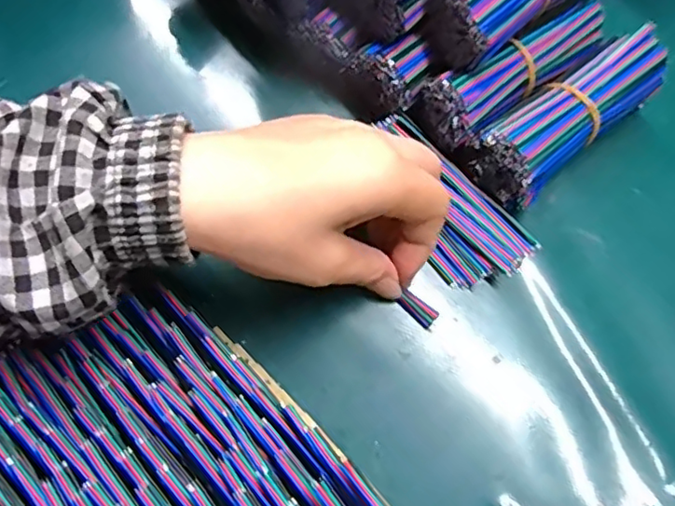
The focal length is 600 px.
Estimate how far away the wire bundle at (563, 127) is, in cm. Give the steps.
Edges: (489, 195), (663, 45)
True size: about 11.8 cm
Size in the image = sqrt((663 - 489)^2 + (195 - 45)^2) = 230 px
Distance from the camera = focal length * true size / size in the image = 600 * 11.8 / 230 = 30.8 cm
